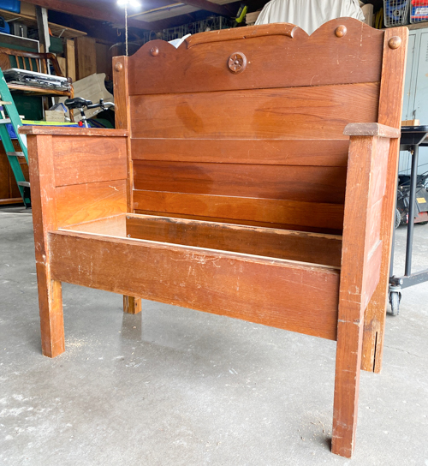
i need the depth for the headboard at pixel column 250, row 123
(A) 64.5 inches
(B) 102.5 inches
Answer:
(B) 102.5 inches
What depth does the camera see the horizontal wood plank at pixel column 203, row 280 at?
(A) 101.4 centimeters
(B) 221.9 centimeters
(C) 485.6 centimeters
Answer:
(B) 221.9 centimeters
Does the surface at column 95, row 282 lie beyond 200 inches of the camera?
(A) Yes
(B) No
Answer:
(B) No
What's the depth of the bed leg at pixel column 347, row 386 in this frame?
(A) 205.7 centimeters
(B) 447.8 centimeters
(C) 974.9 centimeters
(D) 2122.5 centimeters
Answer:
(A) 205.7 centimeters
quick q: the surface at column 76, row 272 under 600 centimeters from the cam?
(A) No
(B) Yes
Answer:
(B) Yes
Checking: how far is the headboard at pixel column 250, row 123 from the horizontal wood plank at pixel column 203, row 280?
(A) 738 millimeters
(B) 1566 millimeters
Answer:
(A) 738 millimeters
